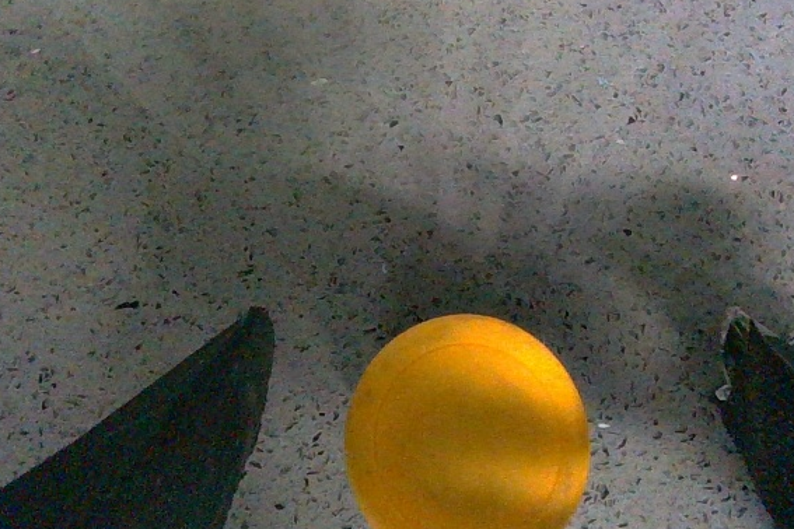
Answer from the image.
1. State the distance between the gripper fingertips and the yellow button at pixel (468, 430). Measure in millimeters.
Approximately 24 millimeters.
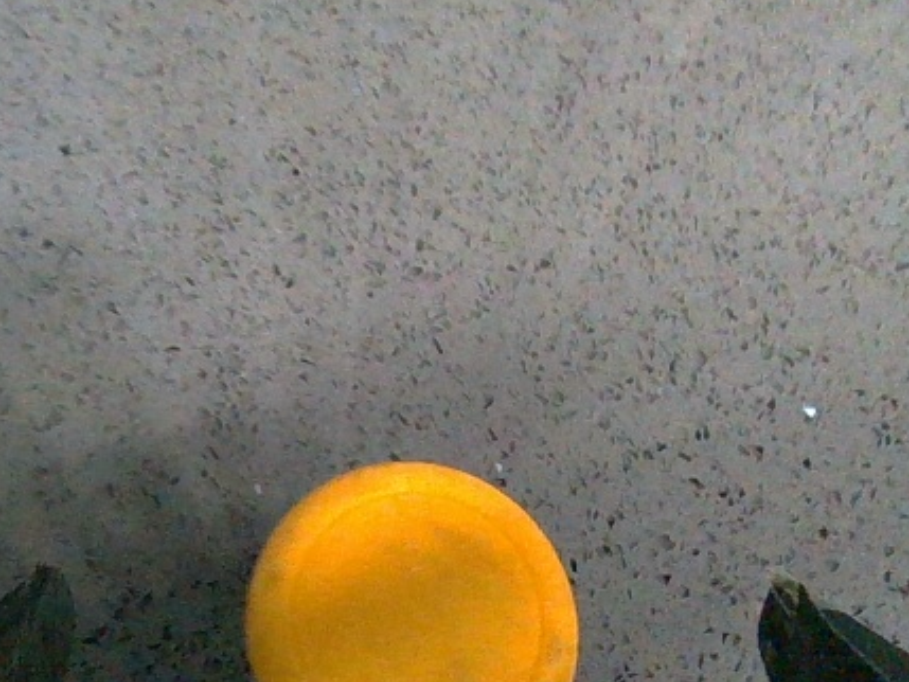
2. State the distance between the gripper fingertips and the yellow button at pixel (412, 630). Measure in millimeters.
Approximately 12 millimeters.
